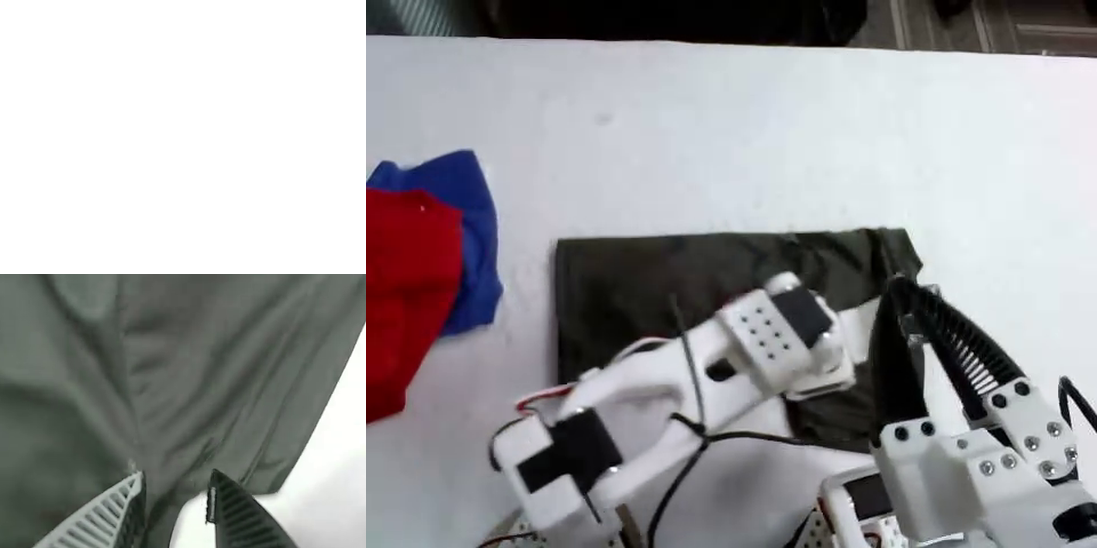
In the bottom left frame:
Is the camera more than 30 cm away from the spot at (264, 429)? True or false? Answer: false
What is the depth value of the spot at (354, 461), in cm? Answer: 17.1 cm
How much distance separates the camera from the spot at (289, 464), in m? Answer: 0.173 m
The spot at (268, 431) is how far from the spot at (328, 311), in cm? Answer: 5.9 cm
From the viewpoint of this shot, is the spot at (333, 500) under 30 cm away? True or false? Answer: true
